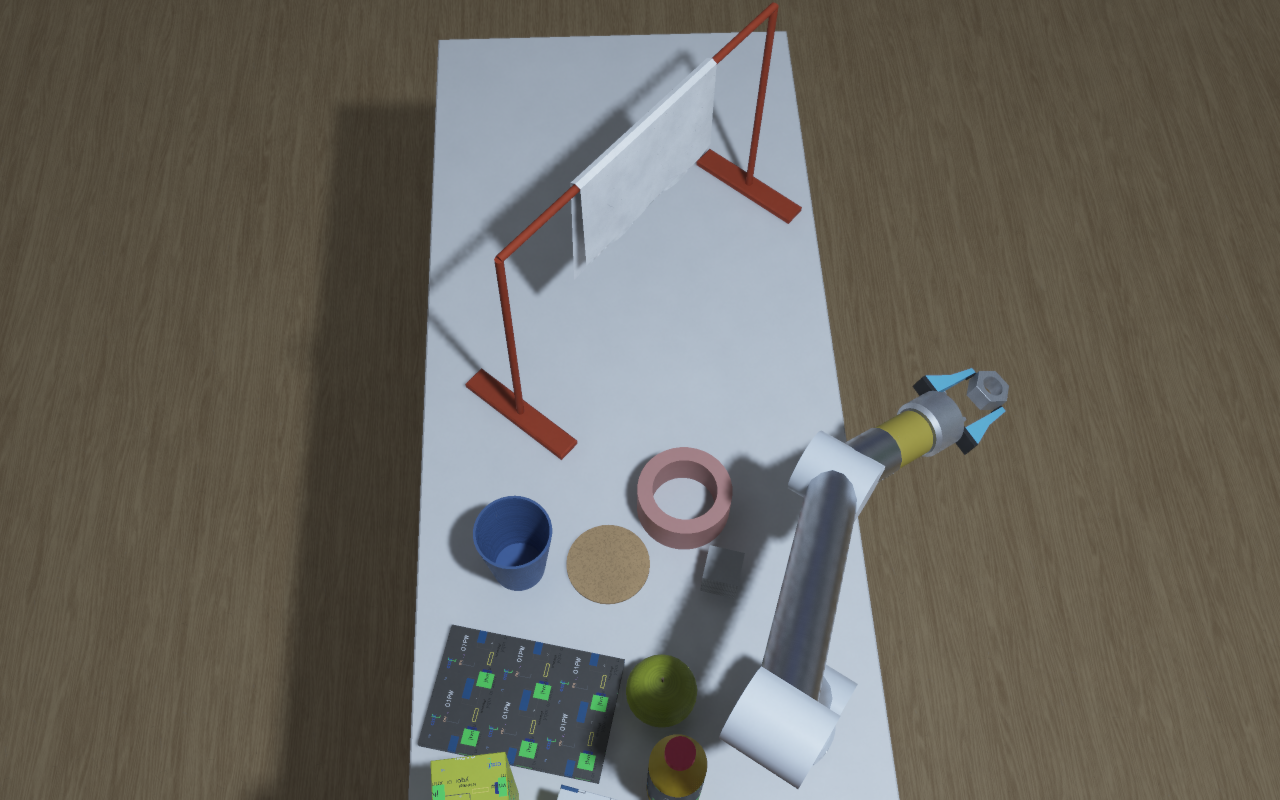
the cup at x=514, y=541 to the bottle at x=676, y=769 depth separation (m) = 0.27
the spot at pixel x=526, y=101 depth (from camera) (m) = 1.79
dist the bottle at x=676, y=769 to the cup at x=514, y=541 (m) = 0.37
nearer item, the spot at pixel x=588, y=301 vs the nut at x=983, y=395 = nut at x=983, y=395
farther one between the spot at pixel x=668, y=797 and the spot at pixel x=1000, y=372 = spot at pixel x=1000, y=372
